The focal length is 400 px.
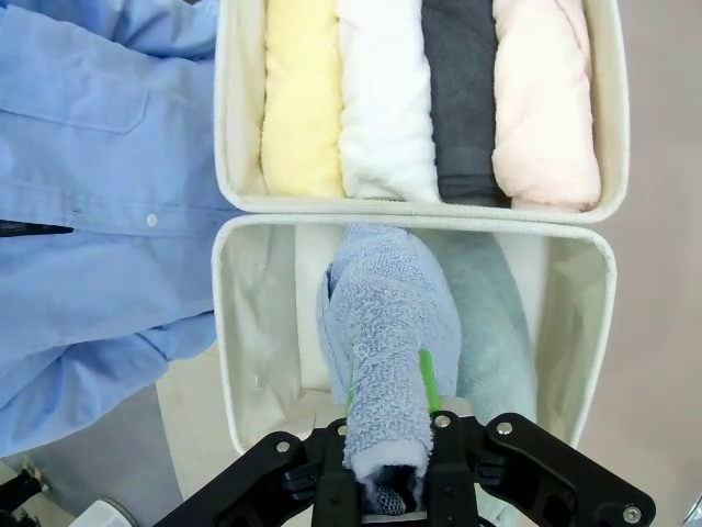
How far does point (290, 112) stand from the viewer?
0.991 feet

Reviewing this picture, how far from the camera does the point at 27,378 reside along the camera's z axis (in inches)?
10.34

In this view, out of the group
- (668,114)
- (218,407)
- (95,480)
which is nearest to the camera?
(668,114)

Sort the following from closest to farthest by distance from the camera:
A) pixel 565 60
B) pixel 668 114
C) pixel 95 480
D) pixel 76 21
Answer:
1. pixel 565 60
2. pixel 76 21
3. pixel 668 114
4. pixel 95 480

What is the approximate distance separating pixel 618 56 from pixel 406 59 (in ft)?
0.522

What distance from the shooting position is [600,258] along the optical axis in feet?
0.729

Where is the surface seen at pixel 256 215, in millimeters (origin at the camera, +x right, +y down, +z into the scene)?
(-65, -37, 269)

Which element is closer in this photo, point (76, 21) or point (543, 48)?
point (543, 48)

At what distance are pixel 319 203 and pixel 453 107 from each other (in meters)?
0.131

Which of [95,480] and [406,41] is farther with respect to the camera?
[95,480]

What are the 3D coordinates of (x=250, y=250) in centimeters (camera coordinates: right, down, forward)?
(-8.3, -1.5, 32.4)

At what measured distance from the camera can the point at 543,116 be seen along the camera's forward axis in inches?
9.16

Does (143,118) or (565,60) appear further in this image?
(143,118)

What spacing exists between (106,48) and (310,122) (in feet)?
0.653

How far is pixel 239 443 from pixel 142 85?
33.1cm

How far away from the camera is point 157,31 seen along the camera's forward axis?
0.355 metres

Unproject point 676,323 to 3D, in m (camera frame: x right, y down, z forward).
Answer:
(0.359, 0.060, 0.329)

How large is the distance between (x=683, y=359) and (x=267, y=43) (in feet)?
1.788

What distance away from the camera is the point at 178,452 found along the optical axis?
1.693 metres

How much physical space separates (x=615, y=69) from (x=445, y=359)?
0.716 feet

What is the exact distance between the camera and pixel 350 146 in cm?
29.2

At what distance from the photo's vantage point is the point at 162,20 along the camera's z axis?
0.352 m

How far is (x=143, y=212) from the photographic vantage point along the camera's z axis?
0.312 metres
